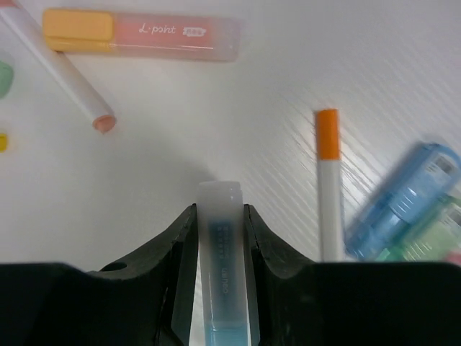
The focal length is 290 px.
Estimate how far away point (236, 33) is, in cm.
17.8
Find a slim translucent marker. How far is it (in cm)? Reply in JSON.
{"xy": [220, 210], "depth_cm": 14.5}
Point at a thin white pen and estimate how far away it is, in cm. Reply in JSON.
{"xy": [329, 194], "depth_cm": 18.3}
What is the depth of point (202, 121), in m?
0.183
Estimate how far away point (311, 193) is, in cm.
18.5
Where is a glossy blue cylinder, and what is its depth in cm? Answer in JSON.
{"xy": [403, 199], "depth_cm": 17.4}
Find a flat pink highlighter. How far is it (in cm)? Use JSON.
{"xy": [140, 37], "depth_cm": 17.0}
